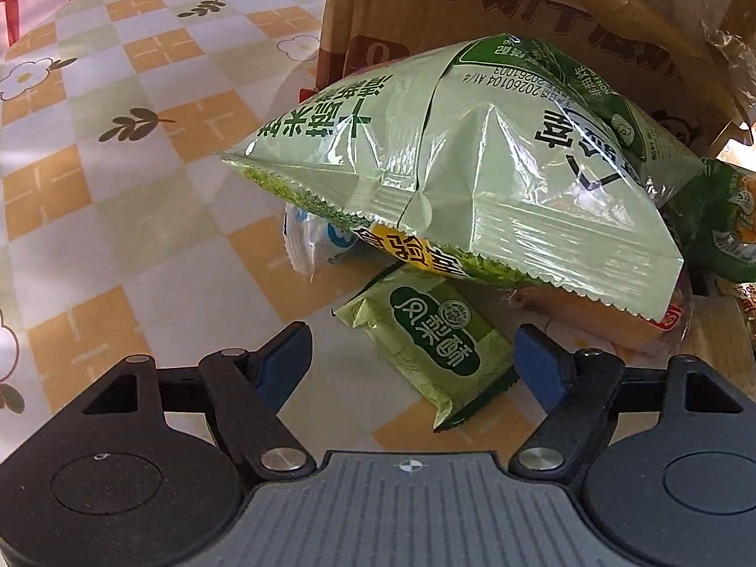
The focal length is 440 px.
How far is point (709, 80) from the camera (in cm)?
17.1
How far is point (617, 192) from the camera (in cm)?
8.2
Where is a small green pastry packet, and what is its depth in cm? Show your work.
Pixel: (427, 329)
Endpoints: (377, 276), (486, 403)
Size in pixels = sqrt((486 - 377)**2 + (403 - 276)**2) = 167 px
True size ~ 6.8 cm
Depth = focal length * true size / size in pixels = 440 * 6.8 / 167 = 17.9 cm
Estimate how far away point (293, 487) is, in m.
0.05
